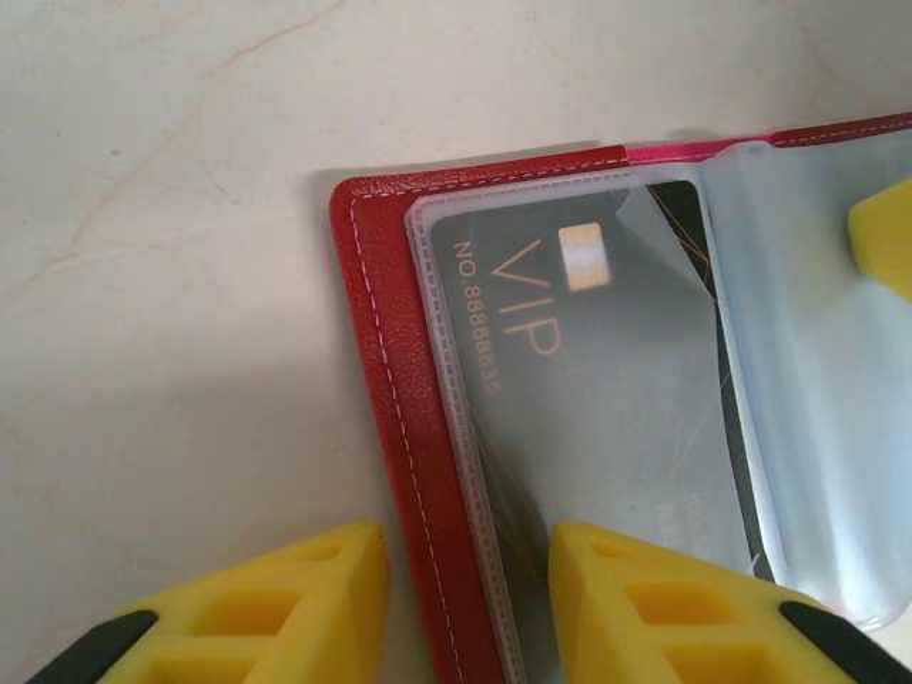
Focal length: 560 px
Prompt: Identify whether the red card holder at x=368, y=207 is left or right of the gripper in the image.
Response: Left.

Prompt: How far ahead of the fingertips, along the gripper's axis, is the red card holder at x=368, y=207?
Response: ~0.9 inches.

